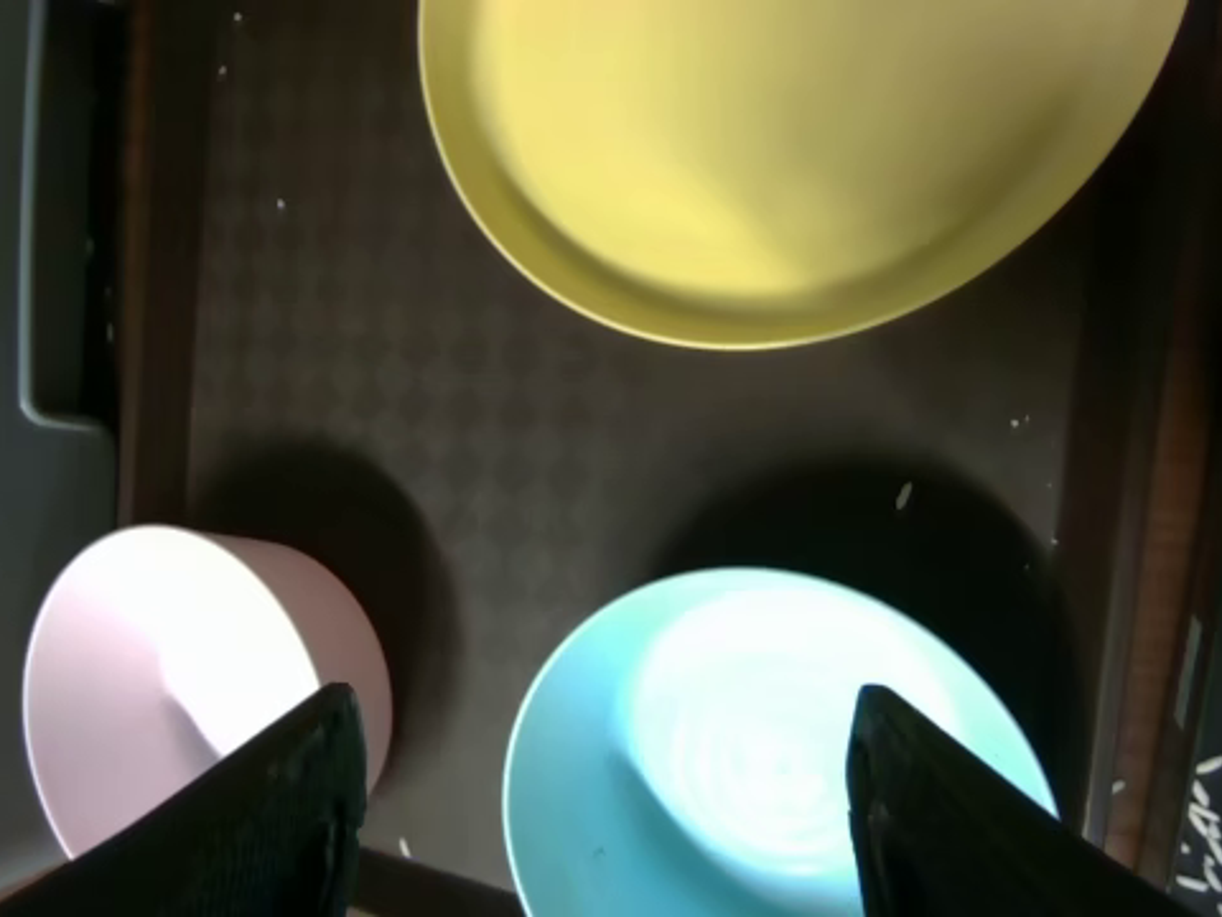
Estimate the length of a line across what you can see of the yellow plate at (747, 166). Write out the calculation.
Actual span ≈ 15.6 cm
Opposite edges: (451, 174), (1088, 174)
Span in pixels = 1088 - 451 = 637 px
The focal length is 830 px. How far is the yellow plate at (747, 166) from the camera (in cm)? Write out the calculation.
Distance from the camera = focal length × actual span / span in pixels = 830 × 15.6 / 637 = 20.3 cm
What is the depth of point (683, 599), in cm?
20.2
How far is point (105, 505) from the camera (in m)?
0.301
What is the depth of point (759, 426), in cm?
21.9
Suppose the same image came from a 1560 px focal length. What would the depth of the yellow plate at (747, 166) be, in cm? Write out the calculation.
Distance from the camera = focal length × actual span / span in pixels = 1560 × 15.6 / 637 = 38.2 cm
